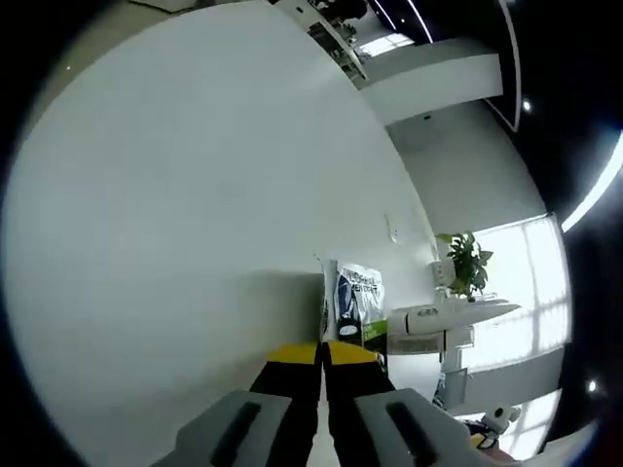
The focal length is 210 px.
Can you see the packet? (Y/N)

Y

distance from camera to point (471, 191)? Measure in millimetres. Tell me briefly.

I'd say 2075 mm.

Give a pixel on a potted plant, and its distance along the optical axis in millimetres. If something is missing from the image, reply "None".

(468, 263), 882 mm

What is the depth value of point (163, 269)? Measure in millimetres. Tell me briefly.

Estimated at 81 mm.

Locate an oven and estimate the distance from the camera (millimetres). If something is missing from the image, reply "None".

None

